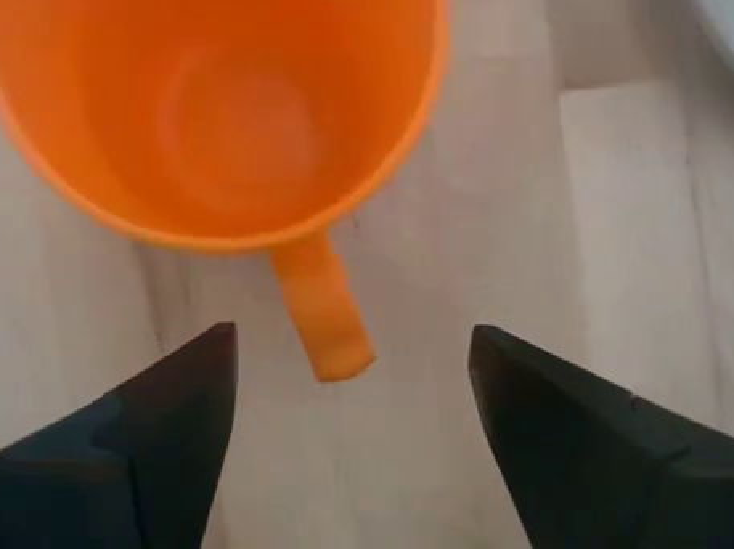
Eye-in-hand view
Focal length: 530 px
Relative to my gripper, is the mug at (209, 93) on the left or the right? Left
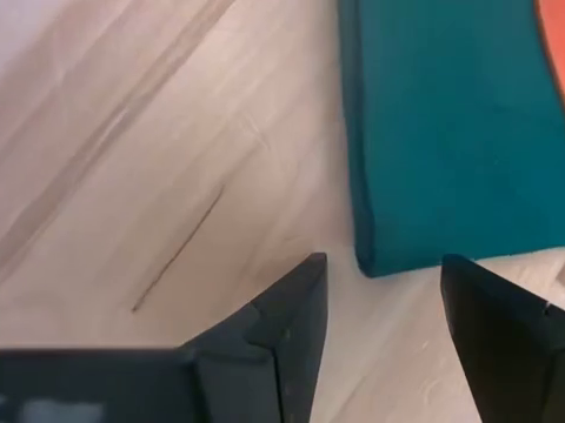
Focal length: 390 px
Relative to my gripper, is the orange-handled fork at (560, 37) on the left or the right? Right
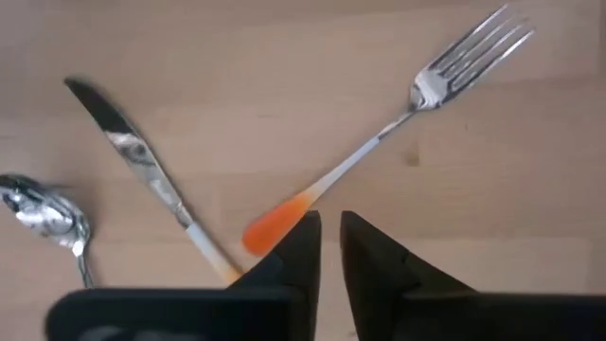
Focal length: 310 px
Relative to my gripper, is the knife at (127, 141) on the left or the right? Left
